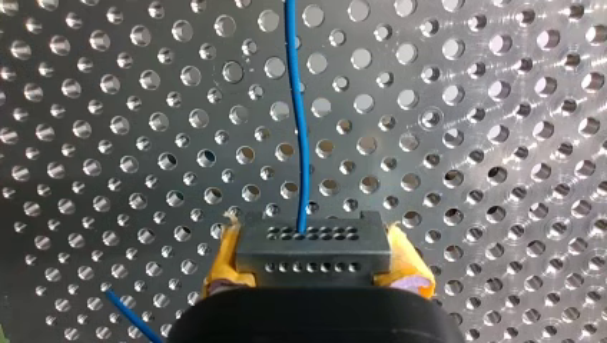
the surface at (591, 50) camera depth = 7.4 in
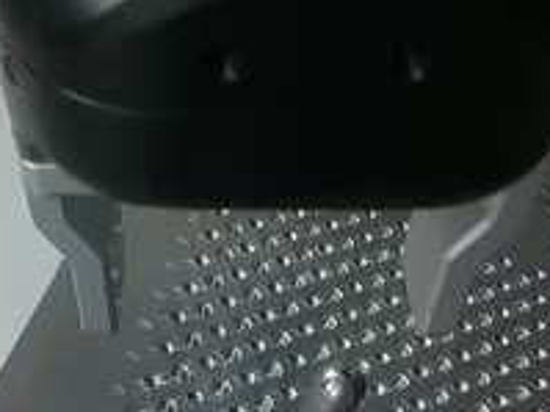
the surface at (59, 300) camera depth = 15.0 in
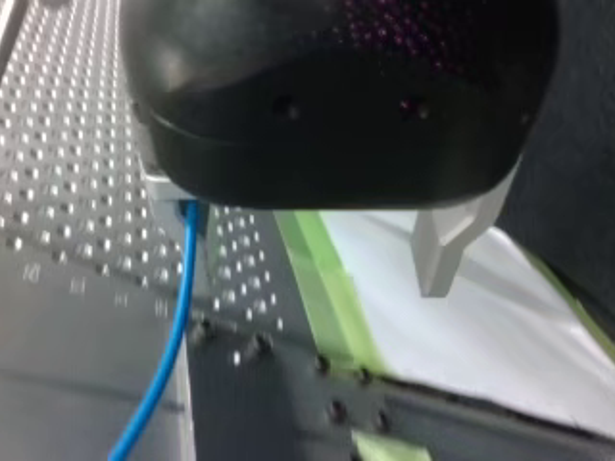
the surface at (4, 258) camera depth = 9.6 in
